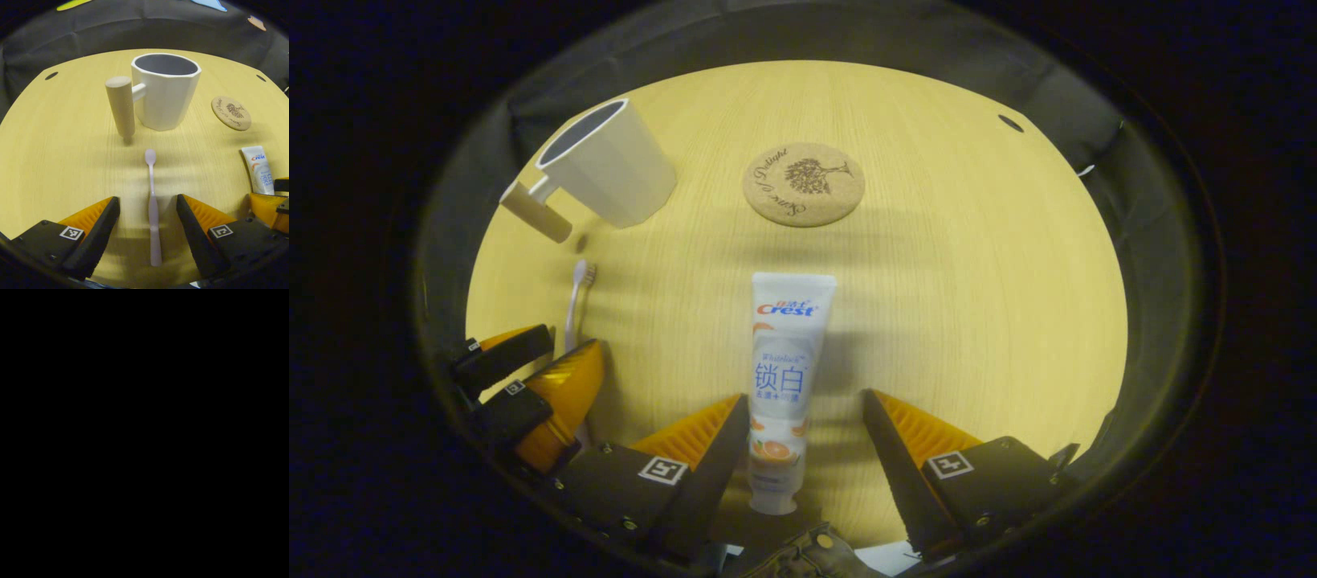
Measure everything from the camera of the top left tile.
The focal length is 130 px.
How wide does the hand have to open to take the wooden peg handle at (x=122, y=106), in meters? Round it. 0.02 m
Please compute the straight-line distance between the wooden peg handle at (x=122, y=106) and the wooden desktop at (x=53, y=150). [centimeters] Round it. 17 cm
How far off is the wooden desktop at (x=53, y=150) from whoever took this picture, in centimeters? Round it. 20 cm
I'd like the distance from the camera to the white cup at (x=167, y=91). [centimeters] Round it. 13 cm
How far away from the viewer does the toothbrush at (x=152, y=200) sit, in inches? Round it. 6 in
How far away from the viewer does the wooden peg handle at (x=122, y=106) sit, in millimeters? 121 mm
